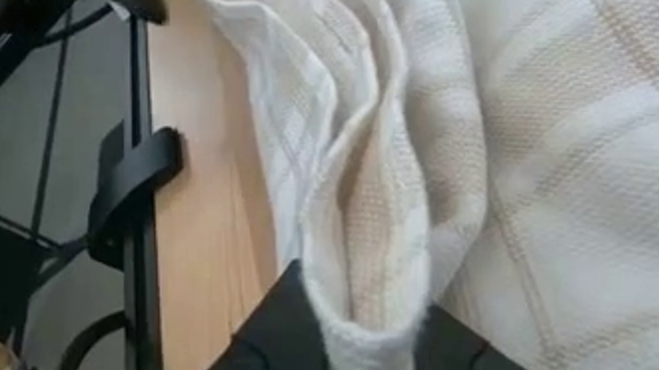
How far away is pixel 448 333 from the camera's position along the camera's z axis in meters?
0.079

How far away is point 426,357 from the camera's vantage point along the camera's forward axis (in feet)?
0.240

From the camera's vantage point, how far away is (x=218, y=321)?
145 mm

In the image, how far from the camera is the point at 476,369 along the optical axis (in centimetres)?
7.0

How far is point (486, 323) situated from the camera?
10.9cm

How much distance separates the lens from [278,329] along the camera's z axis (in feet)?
0.255

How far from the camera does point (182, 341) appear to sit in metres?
0.150

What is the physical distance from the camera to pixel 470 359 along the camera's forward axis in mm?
72

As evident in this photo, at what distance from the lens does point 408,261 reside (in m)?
0.088
